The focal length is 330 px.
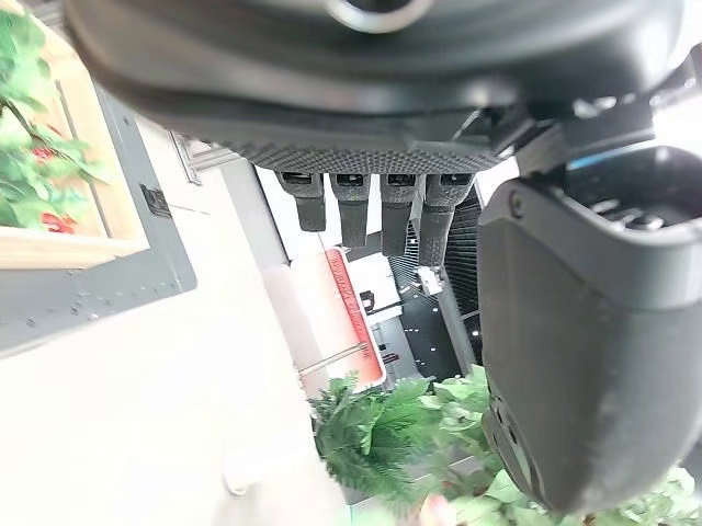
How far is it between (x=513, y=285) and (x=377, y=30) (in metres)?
0.053

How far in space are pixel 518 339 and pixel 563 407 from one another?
1.5 cm

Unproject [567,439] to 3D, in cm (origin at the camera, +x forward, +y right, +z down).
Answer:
(6.5, 3.9, 3.2)

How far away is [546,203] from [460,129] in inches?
0.78

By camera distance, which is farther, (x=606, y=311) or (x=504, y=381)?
(x=504, y=381)

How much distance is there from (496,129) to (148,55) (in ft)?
0.180

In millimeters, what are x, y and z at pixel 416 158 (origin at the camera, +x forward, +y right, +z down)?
(75, 10, -26)

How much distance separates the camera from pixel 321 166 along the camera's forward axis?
0.087 metres

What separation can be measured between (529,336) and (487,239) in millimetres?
23

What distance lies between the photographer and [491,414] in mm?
97

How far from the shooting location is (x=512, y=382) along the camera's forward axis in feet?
0.256

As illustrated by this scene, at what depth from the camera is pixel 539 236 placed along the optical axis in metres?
0.061

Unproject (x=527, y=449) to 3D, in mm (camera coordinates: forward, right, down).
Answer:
(77, 36, 41)

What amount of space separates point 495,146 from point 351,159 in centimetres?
3.3

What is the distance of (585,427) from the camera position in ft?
0.203

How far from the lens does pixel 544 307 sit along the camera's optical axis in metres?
0.063

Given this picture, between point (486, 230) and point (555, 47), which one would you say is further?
point (486, 230)

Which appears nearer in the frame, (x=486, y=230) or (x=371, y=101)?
(x=371, y=101)

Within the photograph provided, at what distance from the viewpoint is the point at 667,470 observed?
0.204 ft

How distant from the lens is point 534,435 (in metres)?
0.073

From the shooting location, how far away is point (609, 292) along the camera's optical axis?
52 mm
